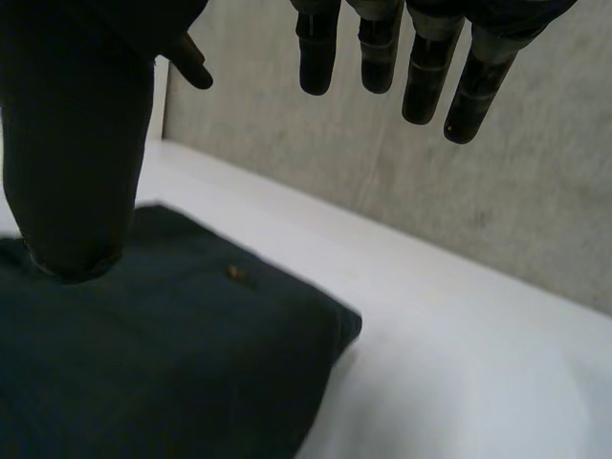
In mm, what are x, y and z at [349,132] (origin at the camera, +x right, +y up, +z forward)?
(88, 178, 713)

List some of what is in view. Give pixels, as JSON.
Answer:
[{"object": "garment", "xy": [154, 355]}]

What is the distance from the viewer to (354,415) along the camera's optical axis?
0.843 feet

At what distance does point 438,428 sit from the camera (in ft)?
0.859

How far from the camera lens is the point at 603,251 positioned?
21.06 inches

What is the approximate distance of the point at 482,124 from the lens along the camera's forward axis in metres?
0.589

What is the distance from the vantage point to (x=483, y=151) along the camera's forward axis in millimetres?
596

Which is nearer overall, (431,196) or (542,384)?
(542,384)

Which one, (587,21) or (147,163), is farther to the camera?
(147,163)

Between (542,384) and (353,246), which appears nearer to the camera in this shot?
(542,384)

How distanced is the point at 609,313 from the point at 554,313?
115 millimetres

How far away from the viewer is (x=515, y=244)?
595mm

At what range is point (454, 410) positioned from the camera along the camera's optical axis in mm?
283

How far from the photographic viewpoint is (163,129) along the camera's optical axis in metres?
0.974

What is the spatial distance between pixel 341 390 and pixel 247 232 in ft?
0.923

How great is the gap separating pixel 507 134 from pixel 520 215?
128 millimetres

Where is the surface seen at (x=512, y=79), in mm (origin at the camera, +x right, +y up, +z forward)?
(312, 219, 557)

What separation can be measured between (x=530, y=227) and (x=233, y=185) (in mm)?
516
